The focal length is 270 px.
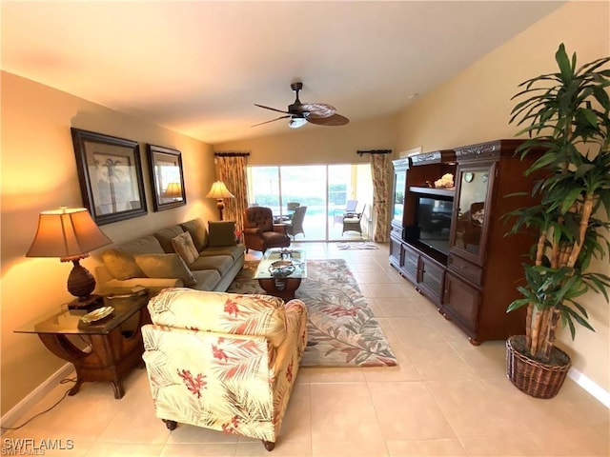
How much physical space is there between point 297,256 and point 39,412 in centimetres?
294

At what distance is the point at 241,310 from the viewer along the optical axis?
4.71ft

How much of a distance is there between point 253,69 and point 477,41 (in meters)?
2.30

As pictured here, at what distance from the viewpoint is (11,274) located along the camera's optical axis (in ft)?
6.12

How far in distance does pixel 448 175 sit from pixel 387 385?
8.68ft

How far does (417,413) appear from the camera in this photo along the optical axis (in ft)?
6.11

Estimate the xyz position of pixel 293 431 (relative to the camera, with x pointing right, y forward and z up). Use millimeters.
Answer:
(-77, 1735, -1318)

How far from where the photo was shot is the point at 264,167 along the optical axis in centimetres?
660

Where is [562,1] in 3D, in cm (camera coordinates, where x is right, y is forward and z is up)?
(207, 215, 182)

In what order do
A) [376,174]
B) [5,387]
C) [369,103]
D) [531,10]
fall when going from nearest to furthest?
[5,387], [531,10], [369,103], [376,174]

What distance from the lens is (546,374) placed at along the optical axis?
1912 millimetres

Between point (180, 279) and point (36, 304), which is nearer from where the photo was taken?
point (36, 304)

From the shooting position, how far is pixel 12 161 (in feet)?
6.19

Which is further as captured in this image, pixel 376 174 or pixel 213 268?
pixel 376 174

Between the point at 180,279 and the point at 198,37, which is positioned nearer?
the point at 198,37

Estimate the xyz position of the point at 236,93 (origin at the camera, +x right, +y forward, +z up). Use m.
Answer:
(-0.81, 3.17, 1.59)

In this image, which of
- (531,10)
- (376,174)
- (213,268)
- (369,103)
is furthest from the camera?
(376,174)

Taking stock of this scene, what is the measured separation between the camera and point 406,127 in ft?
18.6

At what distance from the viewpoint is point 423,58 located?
2.98 metres

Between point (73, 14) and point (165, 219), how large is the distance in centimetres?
301

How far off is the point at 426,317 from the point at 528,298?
50.3 inches

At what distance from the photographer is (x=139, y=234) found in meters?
3.46

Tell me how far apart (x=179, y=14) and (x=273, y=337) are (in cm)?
196
